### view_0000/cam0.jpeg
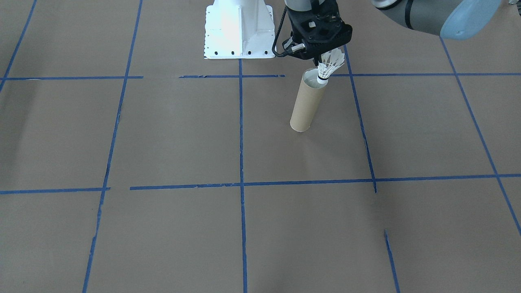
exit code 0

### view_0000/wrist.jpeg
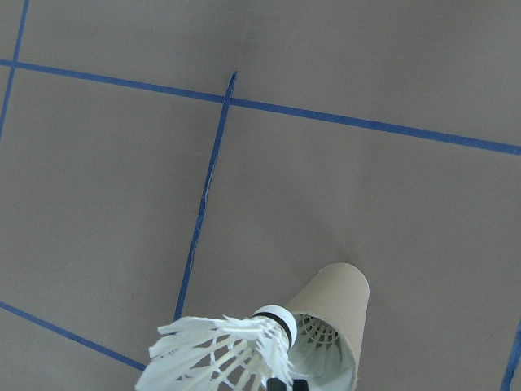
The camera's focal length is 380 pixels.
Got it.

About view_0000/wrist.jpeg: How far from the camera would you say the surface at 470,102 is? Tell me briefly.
About 42.3 cm.
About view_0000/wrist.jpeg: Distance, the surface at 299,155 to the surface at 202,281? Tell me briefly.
I get 21.3 cm.
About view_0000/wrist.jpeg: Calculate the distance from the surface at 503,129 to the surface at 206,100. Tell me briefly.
Just about 35.8 cm.
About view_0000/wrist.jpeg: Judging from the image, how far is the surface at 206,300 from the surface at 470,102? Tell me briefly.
Best guess: 40.1 cm.
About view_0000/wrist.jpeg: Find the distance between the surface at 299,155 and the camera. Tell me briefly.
Close to 48.1 cm.
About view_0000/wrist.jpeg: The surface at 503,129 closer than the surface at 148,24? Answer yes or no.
yes
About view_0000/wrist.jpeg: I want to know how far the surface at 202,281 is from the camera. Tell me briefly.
52.0 cm or so.
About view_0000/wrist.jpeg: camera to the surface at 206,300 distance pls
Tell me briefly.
51.7 cm.
